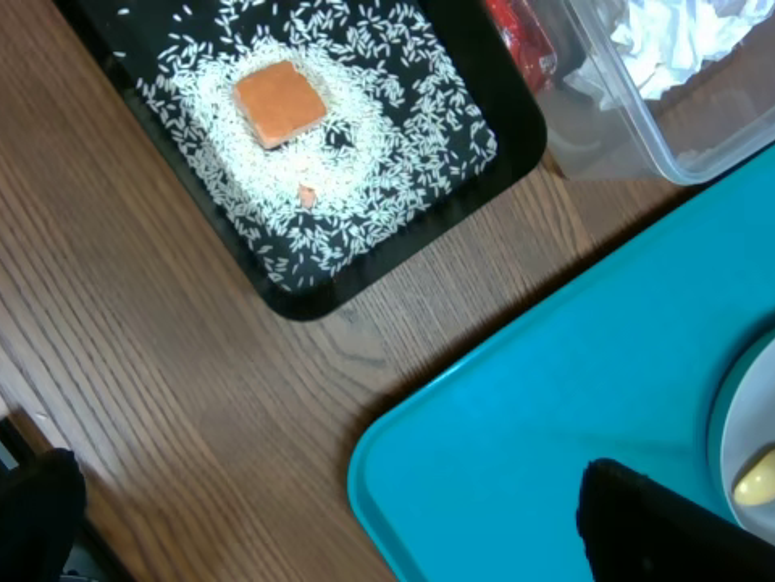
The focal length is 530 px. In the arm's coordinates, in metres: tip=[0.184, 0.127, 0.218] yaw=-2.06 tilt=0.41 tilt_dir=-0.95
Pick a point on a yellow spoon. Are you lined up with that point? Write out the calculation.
Yellow spoon: pixel (767, 479)
Going straight down, the gripper lands at: (260, 313)
Offset right in the image ~ 0.368 m
Offset up in the image ~ -0.128 m
Image right, in the arm's axes = (cos(yaw), sin(yaw)) = (cos(-2.06), sin(-2.06)) = (-0.470, -0.883)
Image up, in the arm's axes = (-sin(yaw), cos(yaw)) = (0.883, -0.470)
Move = offset right * image right + offset up * image up = 0.368 * (-0.470, -0.883) + (-0.128) * (0.883, -0.470) = (-0.286, -0.265) m
Target = tip + move = (0.184, 0.127) + (-0.286, -0.265) = (-0.102, -0.138) m
Distance to move = sqrt((-0.286)**2 + (-0.265)**2) = 0.390 m
Lined up (within 0.02 m)? 0.390 >= 0.02, so no
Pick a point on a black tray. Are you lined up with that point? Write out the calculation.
Black tray: pixel (121, 39)
Going straight down, the gripper lands at: (260, 313)
Offset right in the image ~ -0.075 m
Offset up in the image ~ 0.152 m
Image right, in the arm's axes = (cos(yaw), sin(yaw)) = (cos(-2.06), sin(-2.06)) = (-0.470, -0.883)
Image up, in the arm's axes = (-sin(yaw), cos(yaw)) = (0.883, -0.470)
Move = offset right * image right + offset up * image up = -0.075 * (-0.470, -0.883) + 0.152 * (0.883, -0.470) = (0.169, -0.005) m
Target = tip + move = (0.184, 0.127) + (0.169, -0.005) = (0.353, 0.122) m
Distance to move = sqrt(0.169**2 + (-0.005)**2) = 0.169 m
Lined up (within 0.02 m)? 0.169 >= 0.02, so no
